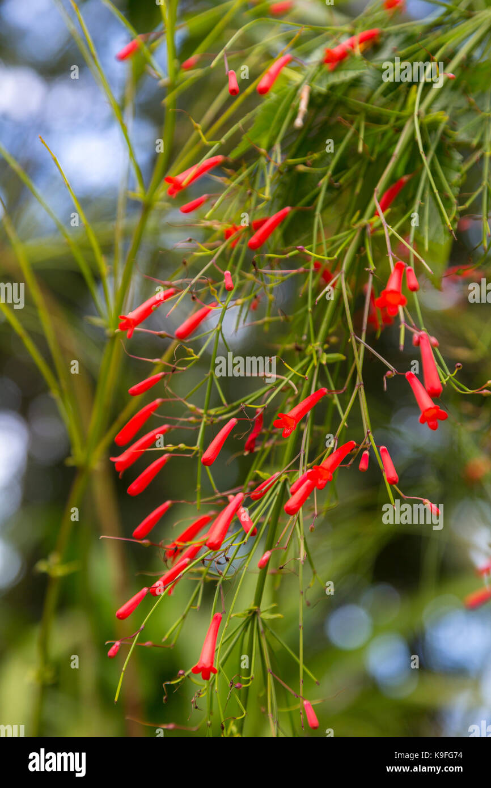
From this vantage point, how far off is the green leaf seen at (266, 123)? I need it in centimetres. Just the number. 32.9
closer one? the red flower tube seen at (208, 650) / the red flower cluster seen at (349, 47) red flower tube
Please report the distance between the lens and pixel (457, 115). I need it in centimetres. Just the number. 34.2
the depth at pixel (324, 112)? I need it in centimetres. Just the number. 34.9
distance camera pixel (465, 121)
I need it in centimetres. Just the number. 34.0
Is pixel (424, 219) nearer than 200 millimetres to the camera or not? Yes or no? no
